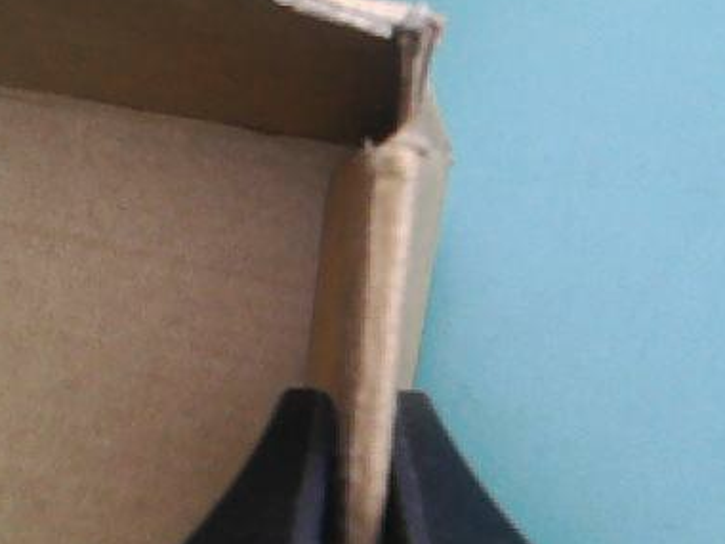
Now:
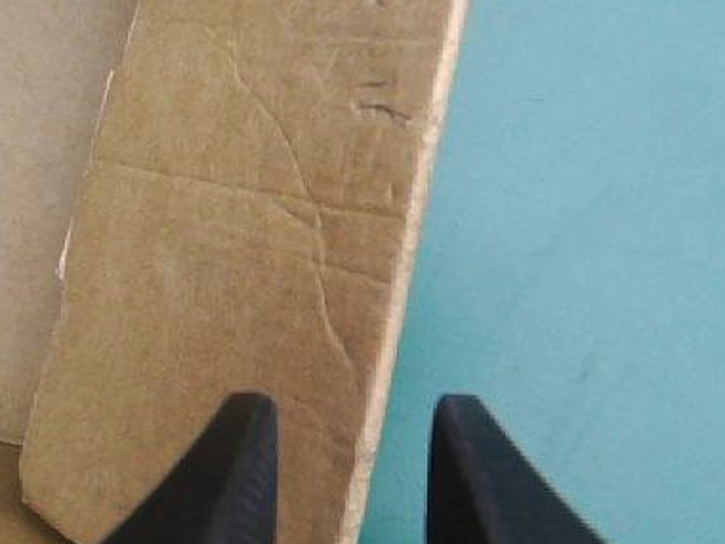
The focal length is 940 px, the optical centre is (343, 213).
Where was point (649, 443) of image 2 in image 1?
out of view
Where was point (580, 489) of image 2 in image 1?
out of view
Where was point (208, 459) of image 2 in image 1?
on the gripper
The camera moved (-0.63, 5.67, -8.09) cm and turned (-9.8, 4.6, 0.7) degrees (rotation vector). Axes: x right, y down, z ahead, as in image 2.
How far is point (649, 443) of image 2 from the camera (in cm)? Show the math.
Same point in image 1: out of view, so can't triangulate
Estimated depth ~ 29.8 cm
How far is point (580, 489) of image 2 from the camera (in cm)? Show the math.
Same point in image 1: out of view, so can't triangulate
Estimated depth ~ 29.7 cm
